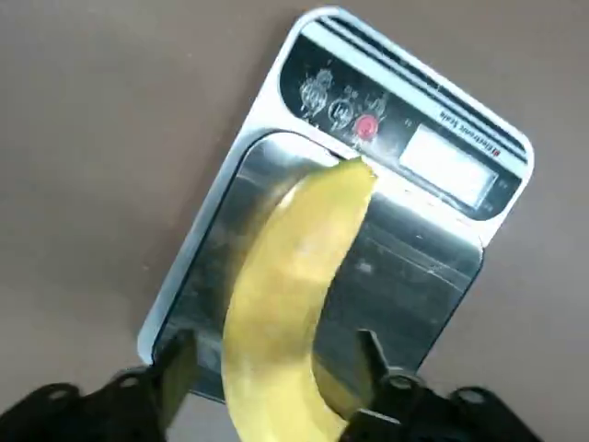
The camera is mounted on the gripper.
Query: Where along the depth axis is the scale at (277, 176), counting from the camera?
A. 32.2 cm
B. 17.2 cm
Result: B
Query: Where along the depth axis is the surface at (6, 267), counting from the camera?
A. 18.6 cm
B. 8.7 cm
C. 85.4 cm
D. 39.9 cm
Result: A
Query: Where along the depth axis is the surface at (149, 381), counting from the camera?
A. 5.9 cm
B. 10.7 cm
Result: B
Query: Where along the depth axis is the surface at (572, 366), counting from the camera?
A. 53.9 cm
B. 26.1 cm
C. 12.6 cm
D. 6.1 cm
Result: B
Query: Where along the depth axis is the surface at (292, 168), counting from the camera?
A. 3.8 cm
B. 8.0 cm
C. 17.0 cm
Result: C
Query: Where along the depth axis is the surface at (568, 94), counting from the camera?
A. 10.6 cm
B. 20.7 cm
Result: B
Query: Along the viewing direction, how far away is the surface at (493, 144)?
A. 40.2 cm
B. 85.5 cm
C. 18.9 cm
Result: C
